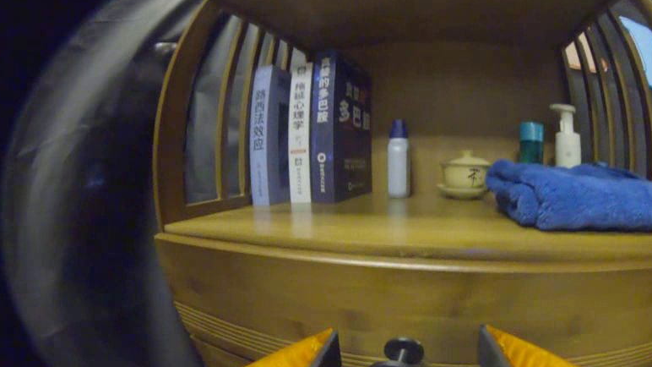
**Question:** From this vantage point, how far off is point (314, 95)? Answer in centimetres. Roughly is fine. Tell me briefly.
**Answer:** 40 cm or so.

**Question:** In this picture, how far from the camera is the drawer located at (439, 303)? Answer in centimetres. Roughly is fine. Tell me briefly.
**Answer:** 14 cm or so.

**Question:** how far point (314, 95) from the table located at (406, 231)
Answer in centimetres. Roughly is fine. Answer in a sentence.
**Answer:** I'd say 29 cm.

